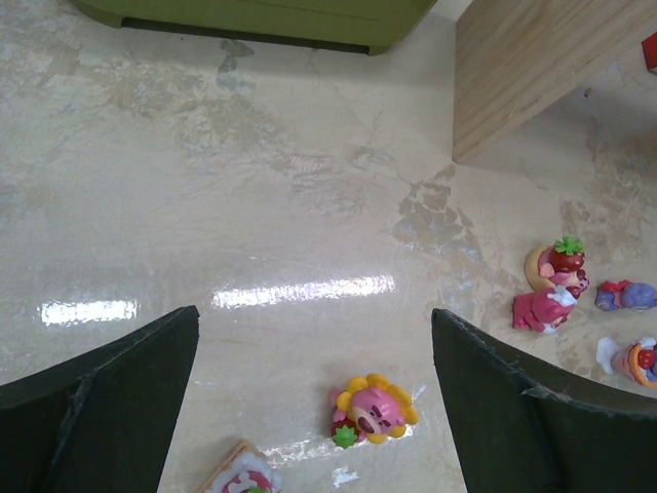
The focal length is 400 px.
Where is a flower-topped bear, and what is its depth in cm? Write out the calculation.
Pixel: (375, 411)
Endpoints: (334, 413), (412, 404)
Size in the image = √((412 - 334)² + (413 - 404)²) = 79 px
Real size ≈ 5.9 cm
Distance = focal length · real size / size in the image = 400 · 5.9 / 79 = 29.9 cm
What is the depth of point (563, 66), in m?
0.308
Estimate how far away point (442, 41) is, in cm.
47.1
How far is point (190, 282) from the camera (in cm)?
30.8
